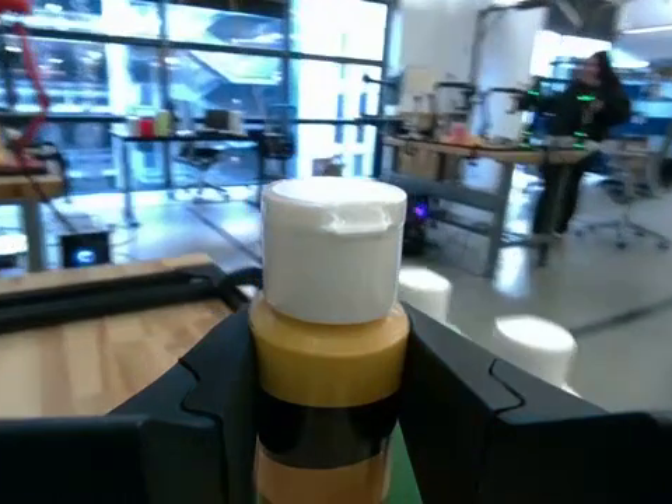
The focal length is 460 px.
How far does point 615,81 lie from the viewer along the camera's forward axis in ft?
11.49

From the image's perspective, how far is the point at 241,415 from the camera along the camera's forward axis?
0.08 m

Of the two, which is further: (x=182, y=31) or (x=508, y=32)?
(x=508, y=32)

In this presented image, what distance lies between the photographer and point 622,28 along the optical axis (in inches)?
183.74

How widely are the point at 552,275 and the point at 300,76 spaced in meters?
2.98

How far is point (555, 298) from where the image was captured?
2.90 meters

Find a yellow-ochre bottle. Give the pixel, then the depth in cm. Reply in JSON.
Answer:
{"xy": [329, 356], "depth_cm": 8.0}

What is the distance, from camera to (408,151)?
3701 mm

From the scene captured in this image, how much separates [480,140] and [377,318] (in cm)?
341.0

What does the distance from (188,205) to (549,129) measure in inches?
131.46

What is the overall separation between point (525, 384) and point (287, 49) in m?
4.86

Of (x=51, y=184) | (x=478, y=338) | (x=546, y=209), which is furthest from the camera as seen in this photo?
(x=546, y=209)

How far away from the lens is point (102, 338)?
0.46 metres

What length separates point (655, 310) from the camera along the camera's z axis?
9.321 ft

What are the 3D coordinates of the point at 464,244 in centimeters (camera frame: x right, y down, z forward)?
(96.0, -6.1, 357.2)

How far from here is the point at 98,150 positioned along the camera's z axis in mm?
3876

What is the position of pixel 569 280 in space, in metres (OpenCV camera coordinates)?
(1.556, 0.191, 3.224)

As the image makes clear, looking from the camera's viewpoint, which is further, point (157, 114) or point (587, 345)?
point (157, 114)
